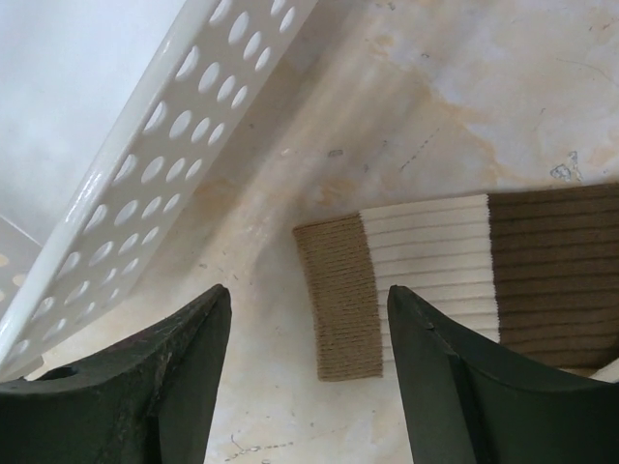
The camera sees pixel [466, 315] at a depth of 16.6 centimetres.
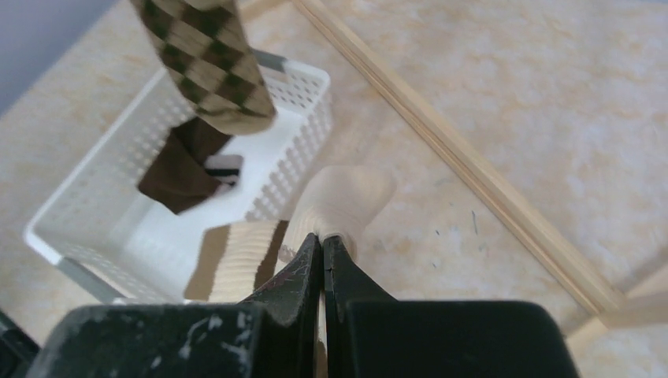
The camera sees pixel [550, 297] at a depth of 30.7 centimetres.
